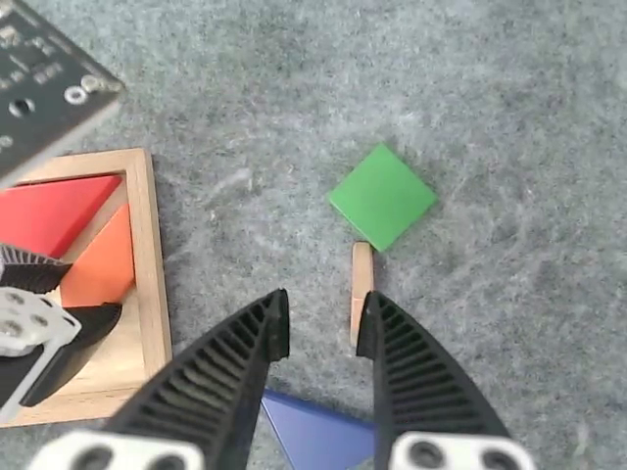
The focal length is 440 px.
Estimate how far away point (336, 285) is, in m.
0.207
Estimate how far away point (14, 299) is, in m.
0.130
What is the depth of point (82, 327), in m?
0.156
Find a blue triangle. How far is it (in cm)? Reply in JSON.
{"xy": [319, 432], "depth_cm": 19.6}
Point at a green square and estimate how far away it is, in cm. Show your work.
Location: (383, 196)
Edges: (353, 169), (409, 225)
Apparent size = √((409 − 353)² + (225 − 169)²) = 79 px
Actual size ≈ 3.6 cm
Depth = focal length × actual size ÷ apparent size = 440 × 3.6 ÷ 79 = 20.1 cm
